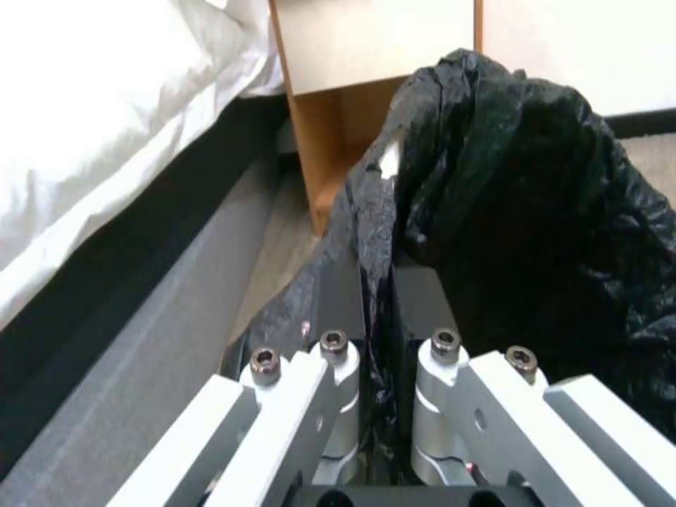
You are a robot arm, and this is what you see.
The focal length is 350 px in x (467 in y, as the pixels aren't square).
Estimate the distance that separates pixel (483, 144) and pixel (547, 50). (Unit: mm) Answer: Estimated: 902 millimeters.
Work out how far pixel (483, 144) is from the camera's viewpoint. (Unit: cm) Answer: The depth is 16.6 centimeters.
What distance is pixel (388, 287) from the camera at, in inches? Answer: 4.4 inches or so.
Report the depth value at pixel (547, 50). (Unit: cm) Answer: Around 86.4 centimeters.
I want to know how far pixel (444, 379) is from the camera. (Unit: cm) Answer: 8.3 centimeters or so.
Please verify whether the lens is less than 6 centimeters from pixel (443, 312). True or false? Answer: False.
